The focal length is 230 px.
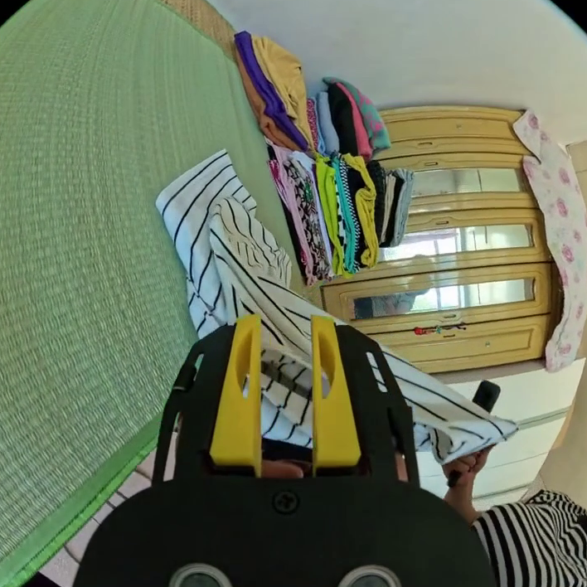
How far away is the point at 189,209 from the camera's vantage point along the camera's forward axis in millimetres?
279

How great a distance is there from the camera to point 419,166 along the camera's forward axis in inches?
48.62

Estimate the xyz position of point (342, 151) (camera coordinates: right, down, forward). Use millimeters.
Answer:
(236, -697, 1029)

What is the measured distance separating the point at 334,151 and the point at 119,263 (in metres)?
1.108

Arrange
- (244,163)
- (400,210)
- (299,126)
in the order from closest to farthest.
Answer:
(244,163)
(299,126)
(400,210)

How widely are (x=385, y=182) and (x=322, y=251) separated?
0.656 meters

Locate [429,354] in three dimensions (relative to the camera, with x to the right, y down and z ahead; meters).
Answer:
(1.015, 0.421, 1.523)

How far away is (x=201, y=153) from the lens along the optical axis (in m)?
0.336

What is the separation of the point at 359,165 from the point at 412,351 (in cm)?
140.0

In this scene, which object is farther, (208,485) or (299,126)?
(299,126)

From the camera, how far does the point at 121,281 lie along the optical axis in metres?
0.188

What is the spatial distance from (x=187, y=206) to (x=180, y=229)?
0.129 feet

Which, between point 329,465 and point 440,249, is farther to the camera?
point 440,249

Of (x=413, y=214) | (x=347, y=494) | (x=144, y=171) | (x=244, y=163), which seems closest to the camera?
(x=347, y=494)

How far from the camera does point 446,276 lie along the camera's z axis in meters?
1.384

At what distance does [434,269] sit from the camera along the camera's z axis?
1.401 metres

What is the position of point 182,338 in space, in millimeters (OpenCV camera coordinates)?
(-130, 50, 252)

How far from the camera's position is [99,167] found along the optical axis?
0.544ft

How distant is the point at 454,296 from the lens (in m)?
1.393

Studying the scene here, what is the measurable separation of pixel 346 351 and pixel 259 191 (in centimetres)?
52.6

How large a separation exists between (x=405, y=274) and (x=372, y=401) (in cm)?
157.6

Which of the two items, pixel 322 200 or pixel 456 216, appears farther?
pixel 456 216

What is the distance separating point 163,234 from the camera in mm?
248
